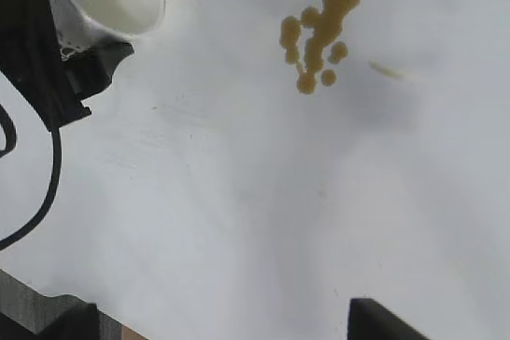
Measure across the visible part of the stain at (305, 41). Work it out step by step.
True size ≈ 4.3 cm
Edges: (280, 36), (347, 50)
Apparent size = √((347 − 280)² + (50 − 36)²) = 68 px
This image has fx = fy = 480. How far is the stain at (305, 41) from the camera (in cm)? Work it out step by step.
Depth = focal length × true size / apparent size = 480 × 4.3 / 68 = 30.4 cm
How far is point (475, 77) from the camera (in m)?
0.246
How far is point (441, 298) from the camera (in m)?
0.280
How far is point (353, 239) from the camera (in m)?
0.301
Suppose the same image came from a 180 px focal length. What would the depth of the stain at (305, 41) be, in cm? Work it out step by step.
Depth = focal length × true size / apparent size = 180 × 4.3 / 68 = 11.4 cm
